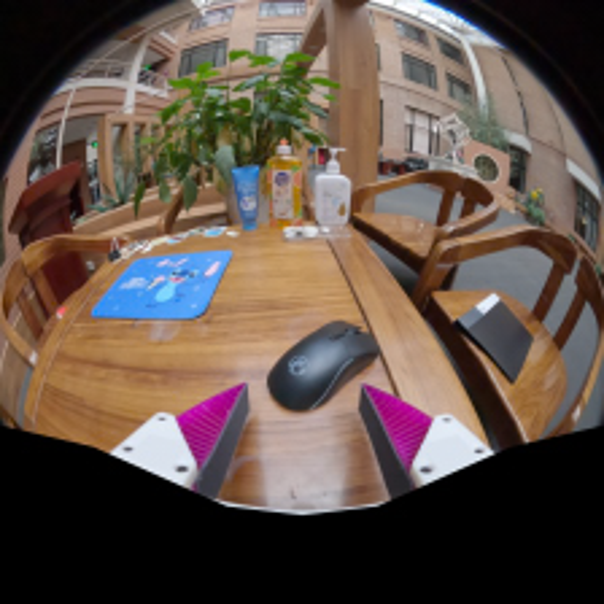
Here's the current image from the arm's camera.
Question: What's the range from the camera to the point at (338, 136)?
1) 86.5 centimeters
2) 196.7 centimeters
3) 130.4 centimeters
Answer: 3)

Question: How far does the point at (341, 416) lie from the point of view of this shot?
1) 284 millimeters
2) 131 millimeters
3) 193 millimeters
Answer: 3)

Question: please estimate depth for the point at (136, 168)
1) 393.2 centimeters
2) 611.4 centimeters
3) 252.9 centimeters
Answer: 1)

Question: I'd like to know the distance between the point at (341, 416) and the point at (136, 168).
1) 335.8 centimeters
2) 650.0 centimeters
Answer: 2)

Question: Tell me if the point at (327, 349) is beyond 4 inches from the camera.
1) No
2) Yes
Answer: 2)

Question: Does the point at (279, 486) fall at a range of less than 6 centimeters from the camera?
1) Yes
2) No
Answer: 2)

